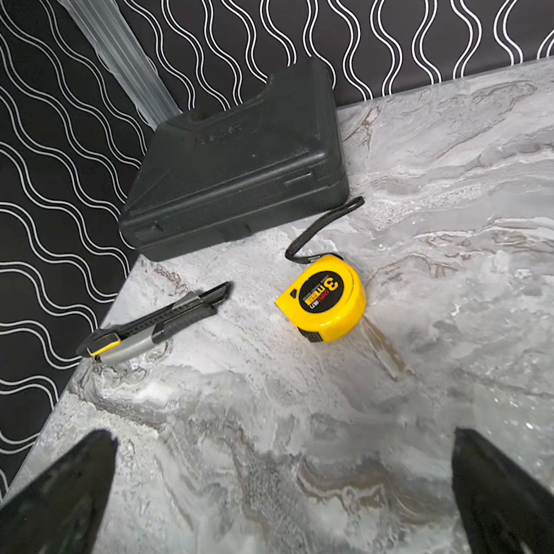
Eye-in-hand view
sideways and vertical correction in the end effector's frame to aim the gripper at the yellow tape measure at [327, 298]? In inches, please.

The sideways and vertical offset from the gripper's axis to the yellow tape measure at [327, 298] is 1.1 in right and 1.9 in down.

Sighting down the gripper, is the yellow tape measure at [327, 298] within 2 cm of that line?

no

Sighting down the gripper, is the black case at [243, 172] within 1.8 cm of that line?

no

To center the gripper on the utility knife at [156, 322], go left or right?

Left!

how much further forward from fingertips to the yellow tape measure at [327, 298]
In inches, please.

The yellow tape measure at [327, 298] is 5.8 in ahead.

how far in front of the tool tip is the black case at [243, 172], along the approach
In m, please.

Close to 0.262 m.

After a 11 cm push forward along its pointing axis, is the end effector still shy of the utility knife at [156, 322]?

yes

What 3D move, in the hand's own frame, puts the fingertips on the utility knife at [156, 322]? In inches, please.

In the end effector's own frame, reaching the utility knife at [156, 322] takes a move of 4.8 in left, 4.3 in down and 8.2 in forward.

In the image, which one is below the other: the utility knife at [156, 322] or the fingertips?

In the image, the fingertips are below the utility knife at [156, 322].

